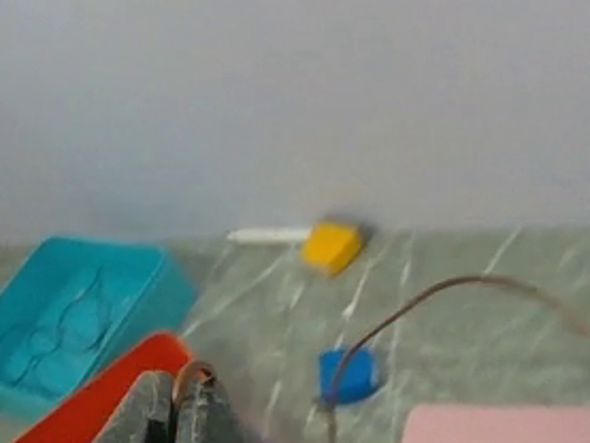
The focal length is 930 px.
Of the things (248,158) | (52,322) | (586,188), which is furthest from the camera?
(52,322)

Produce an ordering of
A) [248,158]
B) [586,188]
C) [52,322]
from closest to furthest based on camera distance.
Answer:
[586,188], [248,158], [52,322]

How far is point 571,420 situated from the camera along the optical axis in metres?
0.636

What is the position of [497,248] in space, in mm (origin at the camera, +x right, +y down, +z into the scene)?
(165, 23, 779)

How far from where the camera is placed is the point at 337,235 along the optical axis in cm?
83.3

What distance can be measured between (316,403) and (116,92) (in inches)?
13.29

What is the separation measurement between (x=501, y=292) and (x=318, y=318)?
156 mm

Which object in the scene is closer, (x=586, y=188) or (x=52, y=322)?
(x=586, y=188)

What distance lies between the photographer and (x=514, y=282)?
0.746m

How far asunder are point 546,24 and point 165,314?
0.415 meters

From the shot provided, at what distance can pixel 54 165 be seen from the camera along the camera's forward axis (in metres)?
0.959

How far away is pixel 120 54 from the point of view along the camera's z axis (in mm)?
809

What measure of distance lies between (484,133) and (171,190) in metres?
0.330

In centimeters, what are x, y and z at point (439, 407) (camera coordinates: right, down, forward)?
(10.5, 13.8, 68.5)

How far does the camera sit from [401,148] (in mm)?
773

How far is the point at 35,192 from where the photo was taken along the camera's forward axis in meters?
1.007

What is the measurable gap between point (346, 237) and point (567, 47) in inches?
10.21

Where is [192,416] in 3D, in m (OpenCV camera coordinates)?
(-0.013, 0.025, 0.117)

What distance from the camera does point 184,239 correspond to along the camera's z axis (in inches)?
37.88

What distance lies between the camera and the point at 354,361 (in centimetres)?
72.3

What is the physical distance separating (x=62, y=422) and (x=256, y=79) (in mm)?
332
